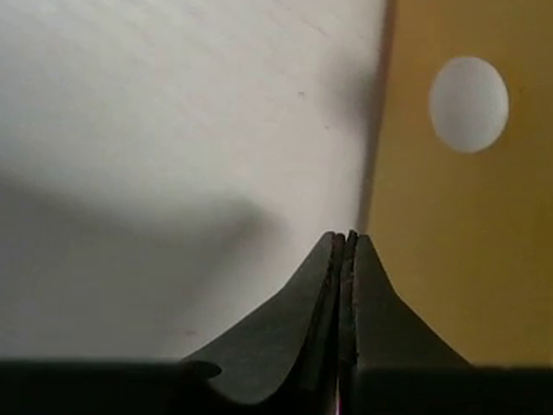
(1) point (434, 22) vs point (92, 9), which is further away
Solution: point (434, 22)
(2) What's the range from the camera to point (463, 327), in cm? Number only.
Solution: 16.4
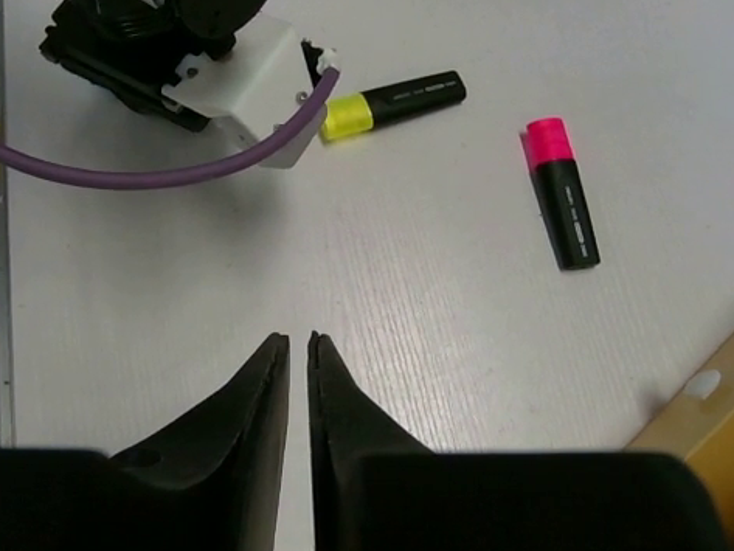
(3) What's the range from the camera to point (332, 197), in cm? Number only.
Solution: 40.1
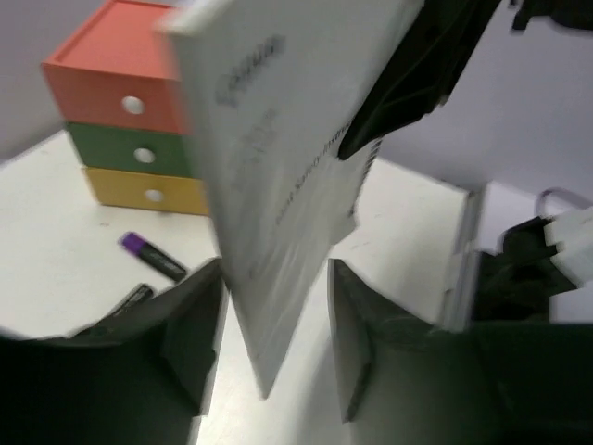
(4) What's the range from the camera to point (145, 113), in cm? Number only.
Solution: 42.3
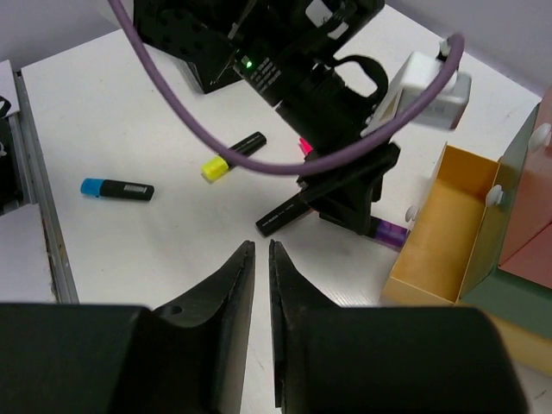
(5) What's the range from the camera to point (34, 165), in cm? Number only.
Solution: 53.7
